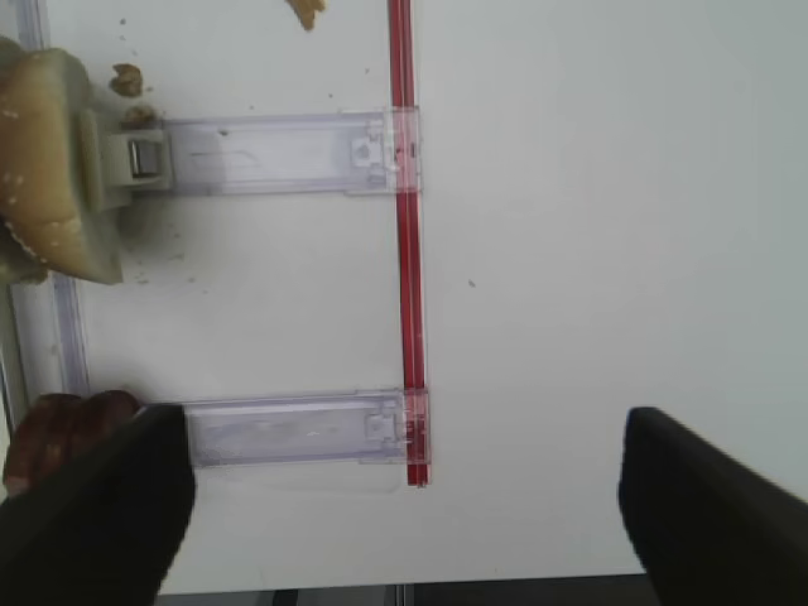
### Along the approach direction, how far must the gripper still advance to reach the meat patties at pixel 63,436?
0.115 meters

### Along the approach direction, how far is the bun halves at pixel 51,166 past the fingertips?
0.094 meters

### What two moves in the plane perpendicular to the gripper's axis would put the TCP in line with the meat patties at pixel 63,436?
left 0.139 meters / down 0.077 meters

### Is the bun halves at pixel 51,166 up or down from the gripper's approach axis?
up

